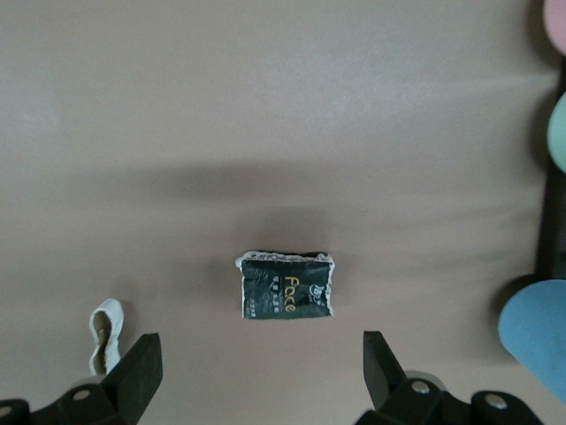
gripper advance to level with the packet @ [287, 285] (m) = 0.105
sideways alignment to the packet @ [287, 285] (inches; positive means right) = 0.5
